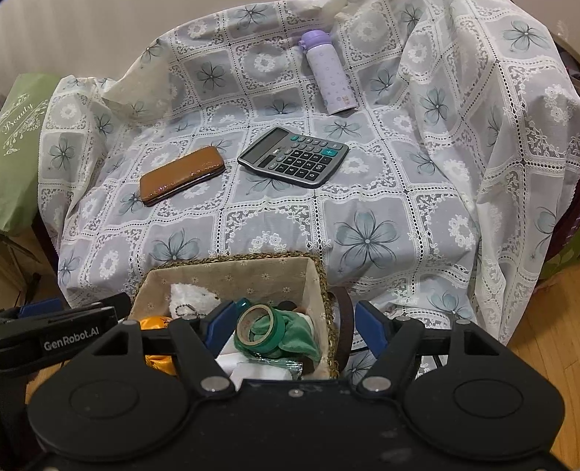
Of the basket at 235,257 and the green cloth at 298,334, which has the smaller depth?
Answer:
The green cloth is closer.
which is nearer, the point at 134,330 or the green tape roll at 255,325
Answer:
It's the point at 134,330.
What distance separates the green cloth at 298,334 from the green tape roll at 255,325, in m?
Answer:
I'd say 0.042 m.
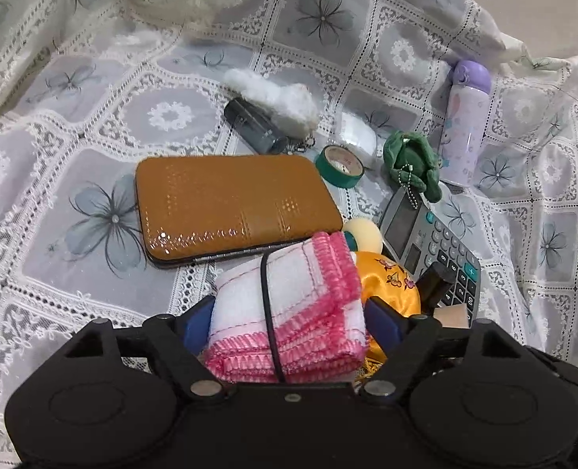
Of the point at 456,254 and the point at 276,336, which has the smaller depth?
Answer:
The point at 276,336 is closer.
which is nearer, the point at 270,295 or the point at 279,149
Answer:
It's the point at 270,295.
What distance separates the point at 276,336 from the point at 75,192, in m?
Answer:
I'd say 0.161 m.
